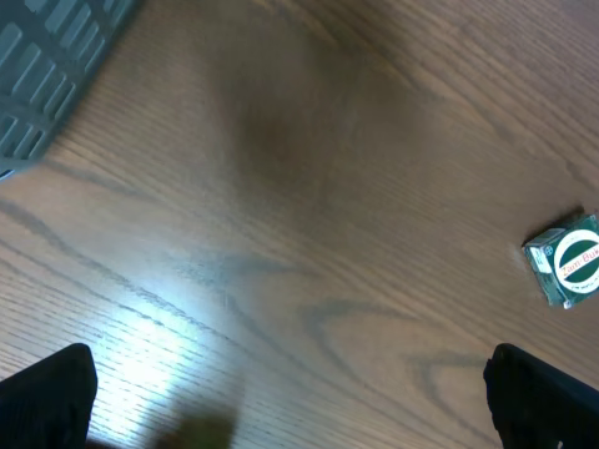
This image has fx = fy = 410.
lens-to-surface at [165, 215] distance (centimeters):
31.9
sensor-to-surface at [353, 19] distance (centimeters):
34.4
the surface at [507, 173] distance from the surface at [352, 39] (centimeters):
18.4
the surface at [423, 25] range from camera (centimeters):
35.6
viewer distance to the surface at [14, 283] (centimeters):
30.0
the surface at [507, 173] distance to camera (centimeters):
37.2
